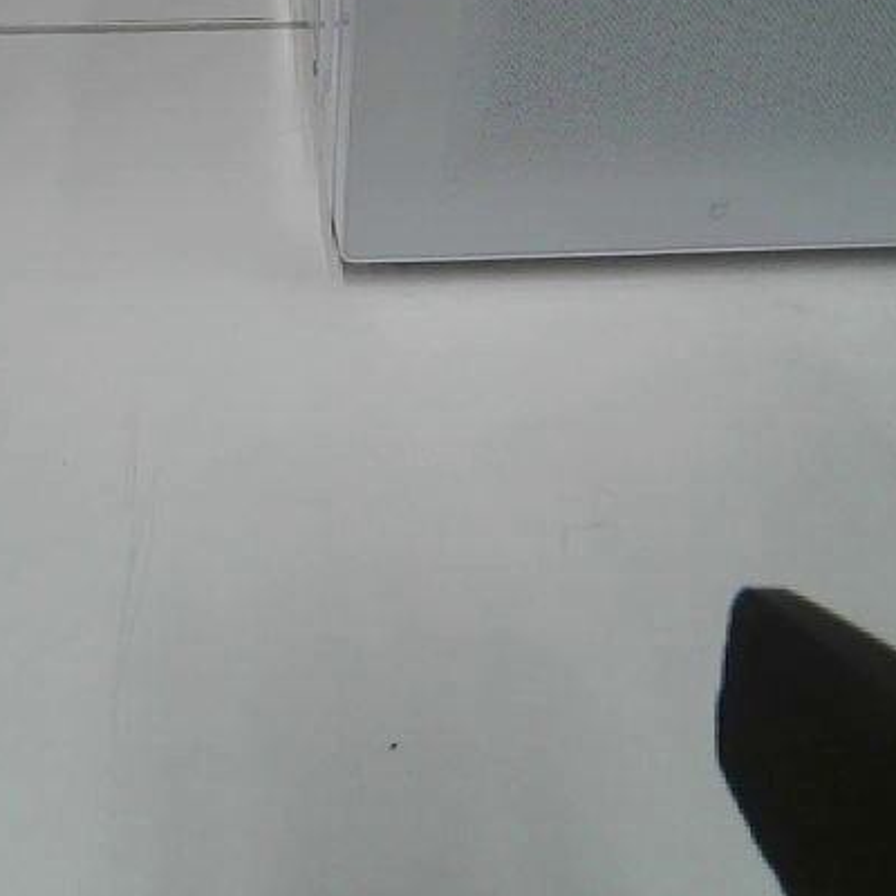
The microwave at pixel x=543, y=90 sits 392 millimeters from the gripper's fingertips.
